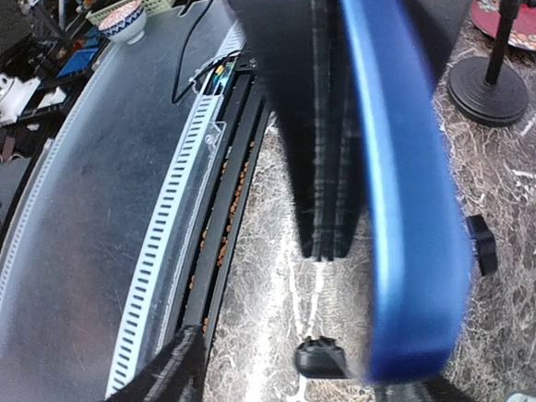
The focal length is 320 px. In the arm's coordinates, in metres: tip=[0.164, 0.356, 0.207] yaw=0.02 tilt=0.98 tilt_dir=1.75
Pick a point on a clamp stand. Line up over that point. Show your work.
Clamp stand: at (486, 90)
Going straight down, the gripper lands at: (339, 342)
Gap right in the picture: about 0.206 m
Gap up in the picture: about 0.252 m
Picture right, in the arm's axes = (cos(yaw), sin(yaw)) = (cos(0.02), sin(0.02)) = (1.000, 0.020)
Picture up, in the arm's axes = (-sin(yaw), cos(yaw)) = (-0.020, 1.000)
Move = gap right * picture right + gap up * picture up = 0.206 * (1.000, 0.020) + 0.252 * (-0.020, 1.000) = (0.201, 0.256) m
New position = tip + move = (0.164, 0.356) + (0.201, 0.256) = (0.365, 0.612) m
Length of the move = sqrt(0.201^2 + 0.256^2) = 0.325 m
Lined up before the move (within 0.02 m)? 0.325 >= 0.02, so no
